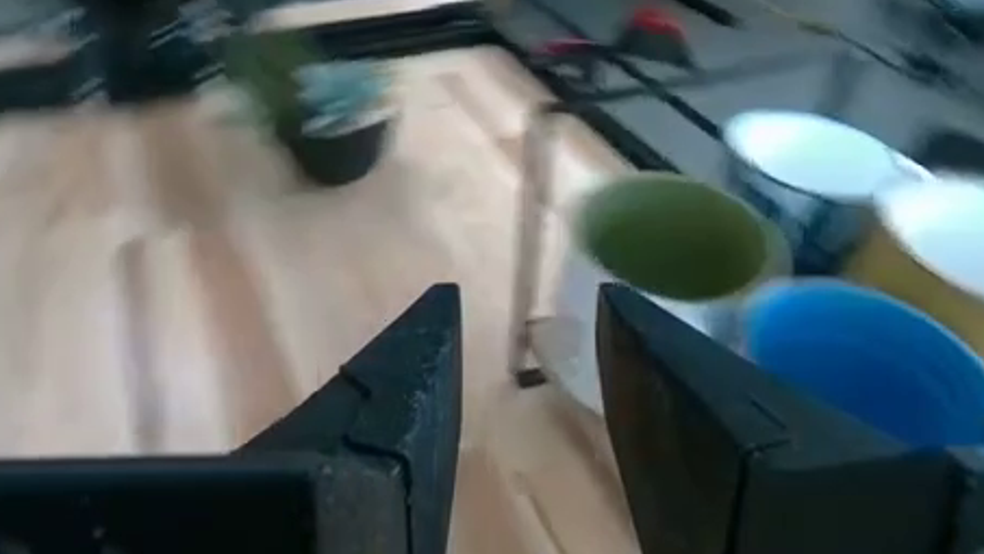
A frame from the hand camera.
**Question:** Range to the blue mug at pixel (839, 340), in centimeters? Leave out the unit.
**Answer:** 27.4

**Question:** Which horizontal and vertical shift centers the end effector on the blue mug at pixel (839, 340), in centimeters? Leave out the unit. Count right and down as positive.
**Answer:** 13.4, 9.4

